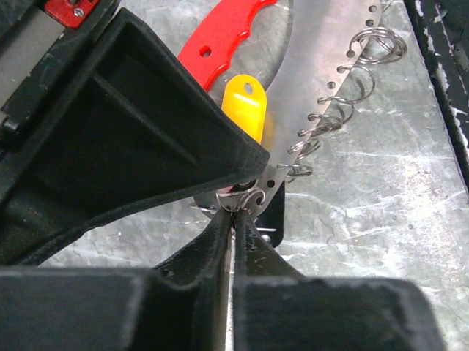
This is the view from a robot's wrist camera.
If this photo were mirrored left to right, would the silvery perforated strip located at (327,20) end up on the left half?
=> yes
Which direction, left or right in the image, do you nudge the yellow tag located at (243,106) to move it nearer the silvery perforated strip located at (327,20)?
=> right
